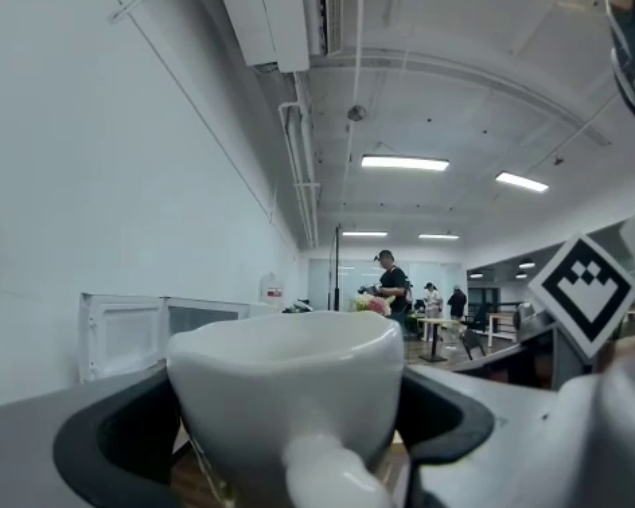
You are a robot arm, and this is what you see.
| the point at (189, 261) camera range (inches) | 42 |
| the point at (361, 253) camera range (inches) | 233 |
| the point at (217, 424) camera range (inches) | 2 |
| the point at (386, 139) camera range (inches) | 132 |
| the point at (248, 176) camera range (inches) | 80 |
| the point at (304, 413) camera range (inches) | 2 |
